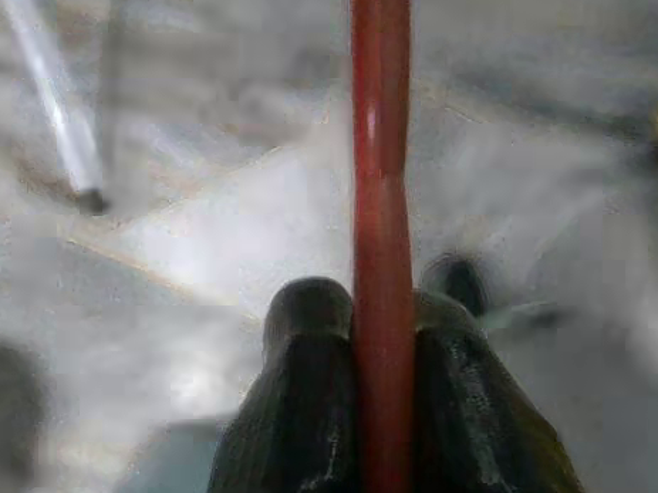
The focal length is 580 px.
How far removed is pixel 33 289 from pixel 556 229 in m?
0.611

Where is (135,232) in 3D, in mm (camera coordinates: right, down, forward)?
(-225, -16, 679)

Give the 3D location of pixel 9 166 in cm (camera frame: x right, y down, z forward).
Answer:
(-38.7, -9.6, 70.9)

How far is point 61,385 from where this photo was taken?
69.6cm

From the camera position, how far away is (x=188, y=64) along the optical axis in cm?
67.4

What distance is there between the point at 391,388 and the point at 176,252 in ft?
2.075

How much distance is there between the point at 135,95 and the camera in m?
0.682

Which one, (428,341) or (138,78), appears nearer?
(428,341)

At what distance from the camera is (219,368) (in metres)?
0.660

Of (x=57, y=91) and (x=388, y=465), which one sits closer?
(x=388, y=465)

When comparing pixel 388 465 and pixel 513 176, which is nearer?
pixel 388 465

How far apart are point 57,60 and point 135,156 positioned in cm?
15.2

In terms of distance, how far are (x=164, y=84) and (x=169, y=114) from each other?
3.5cm

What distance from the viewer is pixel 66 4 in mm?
695

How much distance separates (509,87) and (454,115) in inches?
2.54

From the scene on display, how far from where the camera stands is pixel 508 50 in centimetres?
62.5

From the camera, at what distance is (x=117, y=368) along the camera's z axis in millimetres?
682

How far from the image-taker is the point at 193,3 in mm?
675

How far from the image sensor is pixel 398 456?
6.3cm

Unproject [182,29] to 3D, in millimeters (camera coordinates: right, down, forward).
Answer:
(-167, -247, 676)

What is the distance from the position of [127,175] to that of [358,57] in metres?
0.657
